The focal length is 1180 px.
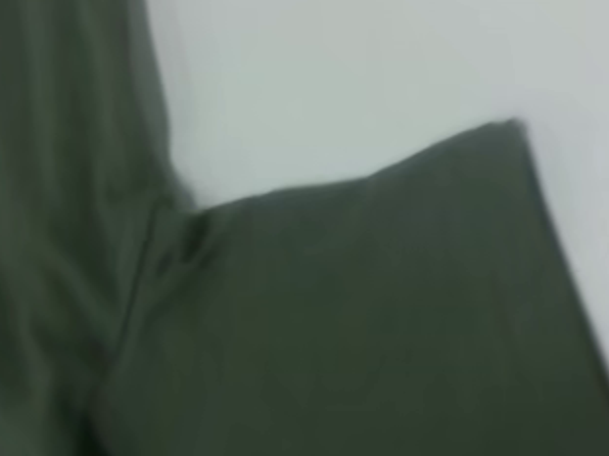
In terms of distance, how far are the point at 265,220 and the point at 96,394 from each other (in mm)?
57

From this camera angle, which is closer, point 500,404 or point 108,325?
point 500,404

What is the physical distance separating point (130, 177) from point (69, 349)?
46 millimetres

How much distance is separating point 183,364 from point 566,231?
0.091 meters

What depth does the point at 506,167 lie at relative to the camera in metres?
0.251

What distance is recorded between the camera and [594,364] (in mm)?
230

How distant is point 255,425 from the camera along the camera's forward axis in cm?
25.9

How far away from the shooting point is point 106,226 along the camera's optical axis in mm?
291

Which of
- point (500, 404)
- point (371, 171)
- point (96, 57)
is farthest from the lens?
point (96, 57)

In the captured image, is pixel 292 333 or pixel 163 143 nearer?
pixel 292 333

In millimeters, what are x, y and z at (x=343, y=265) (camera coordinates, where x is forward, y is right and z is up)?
(262, 9, -8)

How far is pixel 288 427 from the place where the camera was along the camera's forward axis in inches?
10.04

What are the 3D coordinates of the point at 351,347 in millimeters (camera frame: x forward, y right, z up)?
(255, 10, -26)

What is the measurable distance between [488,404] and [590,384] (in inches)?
0.79

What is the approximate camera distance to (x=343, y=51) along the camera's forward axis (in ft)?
0.923

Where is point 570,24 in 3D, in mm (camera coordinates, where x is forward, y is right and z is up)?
(255, 55, 42)

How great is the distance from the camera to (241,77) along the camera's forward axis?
29.4 centimetres

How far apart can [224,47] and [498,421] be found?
0.121m

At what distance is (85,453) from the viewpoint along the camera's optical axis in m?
0.270

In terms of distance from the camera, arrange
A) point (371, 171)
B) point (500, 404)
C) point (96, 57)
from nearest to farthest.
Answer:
point (500, 404), point (371, 171), point (96, 57)

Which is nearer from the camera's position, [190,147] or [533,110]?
[533,110]

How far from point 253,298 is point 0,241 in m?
0.078

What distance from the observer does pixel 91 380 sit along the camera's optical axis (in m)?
0.276
